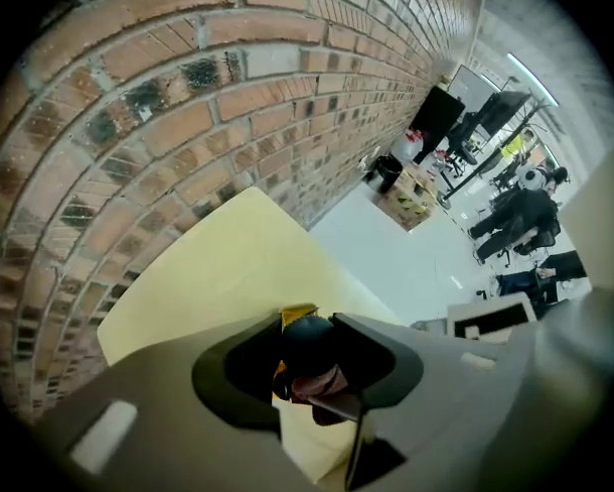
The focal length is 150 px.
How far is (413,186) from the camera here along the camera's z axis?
1.122 metres

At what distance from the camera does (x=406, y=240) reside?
127.0 centimetres

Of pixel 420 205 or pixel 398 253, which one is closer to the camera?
pixel 420 205

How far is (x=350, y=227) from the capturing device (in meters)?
1.228

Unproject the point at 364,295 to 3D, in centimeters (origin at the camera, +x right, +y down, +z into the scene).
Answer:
(11.8, 10.2, 29.2)

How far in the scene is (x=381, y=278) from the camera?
44.01 inches

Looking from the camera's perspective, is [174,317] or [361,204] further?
[361,204]

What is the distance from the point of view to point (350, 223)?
124.0 cm

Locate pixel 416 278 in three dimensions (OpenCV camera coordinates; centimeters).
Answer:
(95.6, 29.2, 115.6)

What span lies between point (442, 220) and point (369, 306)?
196.3cm

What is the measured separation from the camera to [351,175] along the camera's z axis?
3.389 ft

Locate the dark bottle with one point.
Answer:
(305, 341)

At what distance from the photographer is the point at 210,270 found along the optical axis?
0.272 m

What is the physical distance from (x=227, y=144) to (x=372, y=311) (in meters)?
0.433

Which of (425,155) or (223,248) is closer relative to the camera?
(223,248)

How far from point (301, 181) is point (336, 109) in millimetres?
287

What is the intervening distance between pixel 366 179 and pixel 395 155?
0.430 meters

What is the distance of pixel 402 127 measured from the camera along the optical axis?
3.738ft
